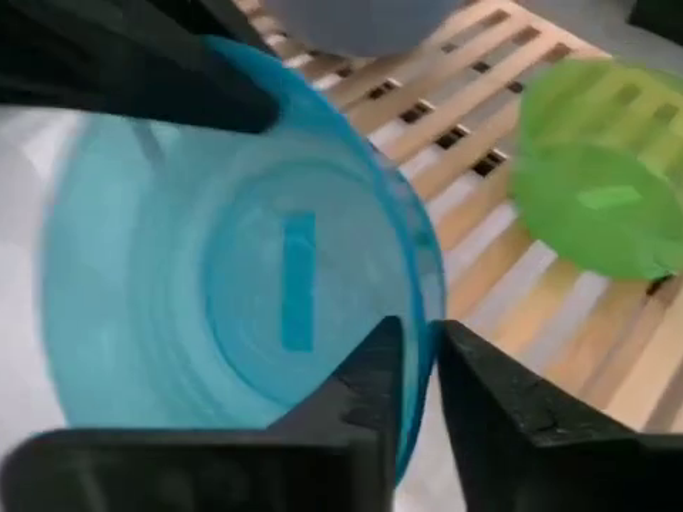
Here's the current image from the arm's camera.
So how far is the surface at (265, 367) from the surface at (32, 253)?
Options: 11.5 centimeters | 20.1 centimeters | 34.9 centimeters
34.9 centimeters
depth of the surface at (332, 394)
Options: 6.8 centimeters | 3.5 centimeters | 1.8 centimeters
6.8 centimeters
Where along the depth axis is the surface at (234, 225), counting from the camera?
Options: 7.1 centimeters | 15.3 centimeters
15.3 centimeters
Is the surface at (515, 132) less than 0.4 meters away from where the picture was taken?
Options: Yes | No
Yes
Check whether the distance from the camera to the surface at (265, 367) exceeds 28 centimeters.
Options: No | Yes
No
